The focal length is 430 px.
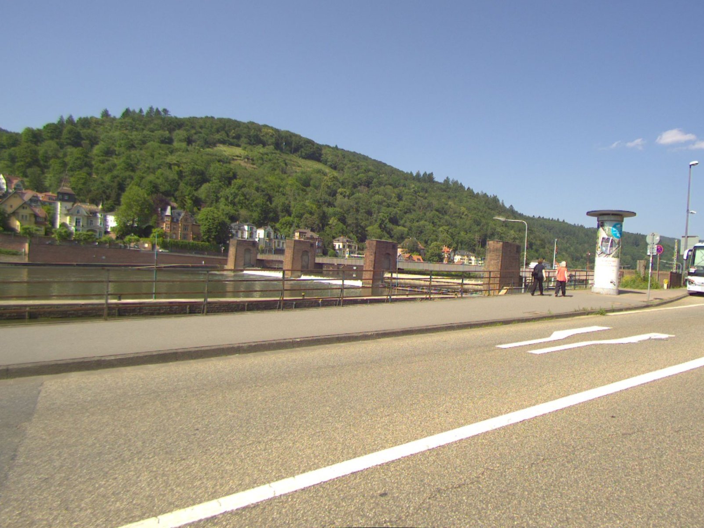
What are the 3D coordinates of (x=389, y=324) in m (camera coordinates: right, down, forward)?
(0.86, 1.33, 9.83)

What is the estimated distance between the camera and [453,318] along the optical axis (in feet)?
35.9

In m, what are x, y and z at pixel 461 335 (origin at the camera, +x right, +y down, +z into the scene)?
(2.40, 1.49, 9.30)

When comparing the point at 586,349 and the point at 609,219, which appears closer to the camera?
the point at 586,349

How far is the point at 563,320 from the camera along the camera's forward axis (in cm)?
1196

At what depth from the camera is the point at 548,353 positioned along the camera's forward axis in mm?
7430

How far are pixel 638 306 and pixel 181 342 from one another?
55.8ft

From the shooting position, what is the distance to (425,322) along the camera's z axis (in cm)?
1028

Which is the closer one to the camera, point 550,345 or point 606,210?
point 550,345

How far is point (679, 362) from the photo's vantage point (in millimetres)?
6645

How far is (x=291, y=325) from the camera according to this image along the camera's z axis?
30.2ft

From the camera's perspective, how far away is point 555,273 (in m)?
19.1

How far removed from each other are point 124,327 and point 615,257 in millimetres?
23089

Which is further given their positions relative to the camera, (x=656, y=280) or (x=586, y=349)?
(x=656, y=280)

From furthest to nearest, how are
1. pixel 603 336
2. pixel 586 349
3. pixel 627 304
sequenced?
pixel 627 304, pixel 603 336, pixel 586 349

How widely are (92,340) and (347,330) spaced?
14.4 feet

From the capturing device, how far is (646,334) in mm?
9678

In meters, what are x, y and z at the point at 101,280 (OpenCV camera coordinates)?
(-5.05, 0.31, 9.15)

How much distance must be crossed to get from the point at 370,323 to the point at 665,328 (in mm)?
7705

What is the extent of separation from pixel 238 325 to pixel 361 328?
2511 millimetres

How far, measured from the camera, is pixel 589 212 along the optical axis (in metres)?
23.8

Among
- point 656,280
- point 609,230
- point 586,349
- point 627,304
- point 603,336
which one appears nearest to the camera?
point 586,349

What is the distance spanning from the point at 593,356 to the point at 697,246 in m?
27.1
